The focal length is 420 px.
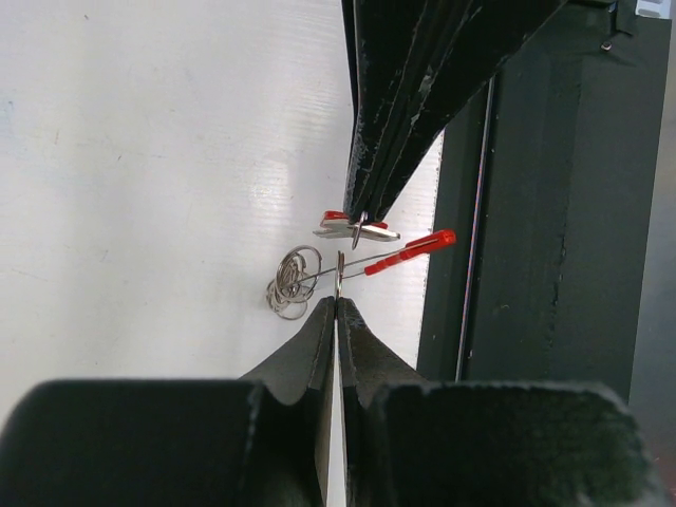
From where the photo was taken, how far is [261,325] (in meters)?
0.291

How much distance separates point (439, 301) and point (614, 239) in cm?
14.2

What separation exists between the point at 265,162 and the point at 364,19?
22.4 cm

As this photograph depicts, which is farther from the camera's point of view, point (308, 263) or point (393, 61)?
point (308, 263)

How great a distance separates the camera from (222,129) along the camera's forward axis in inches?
11.38

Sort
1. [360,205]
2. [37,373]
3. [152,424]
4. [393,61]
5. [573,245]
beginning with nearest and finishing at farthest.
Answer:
1. [152,424]
2. [393,61]
3. [360,205]
4. [37,373]
5. [573,245]

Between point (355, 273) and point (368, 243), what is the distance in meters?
0.023

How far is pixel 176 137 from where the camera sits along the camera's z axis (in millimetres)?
286

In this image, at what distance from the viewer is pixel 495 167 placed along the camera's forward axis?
0.307 meters

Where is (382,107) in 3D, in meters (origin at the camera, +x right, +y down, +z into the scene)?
(0.009, -0.034, 0.092)

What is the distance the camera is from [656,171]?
31.5 centimetres

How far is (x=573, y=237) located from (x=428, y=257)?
0.366 ft

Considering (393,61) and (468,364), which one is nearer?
(393,61)

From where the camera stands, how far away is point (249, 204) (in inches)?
11.45

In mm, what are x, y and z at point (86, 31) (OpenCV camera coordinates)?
(-174, -157, 281)

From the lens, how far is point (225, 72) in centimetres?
28.9

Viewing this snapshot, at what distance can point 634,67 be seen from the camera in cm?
31.3
